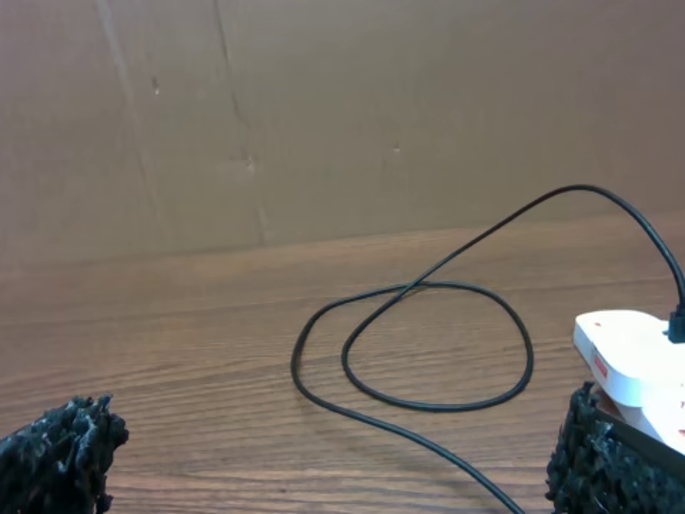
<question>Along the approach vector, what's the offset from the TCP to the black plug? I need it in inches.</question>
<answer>6.4</answer>
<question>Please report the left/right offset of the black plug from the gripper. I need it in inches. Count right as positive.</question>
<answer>8.1</answer>
